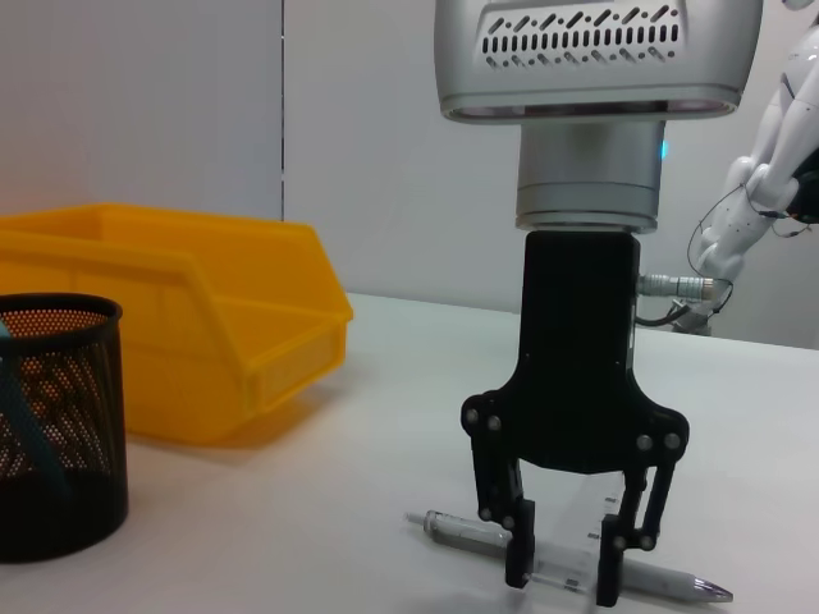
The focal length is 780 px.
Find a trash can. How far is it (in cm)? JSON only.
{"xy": [64, 486], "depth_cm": 35.3}
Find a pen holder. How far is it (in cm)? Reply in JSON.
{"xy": [58, 436], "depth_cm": 34.7}
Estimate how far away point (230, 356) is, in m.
0.43
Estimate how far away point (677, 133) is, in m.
2.38
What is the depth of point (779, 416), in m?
0.57
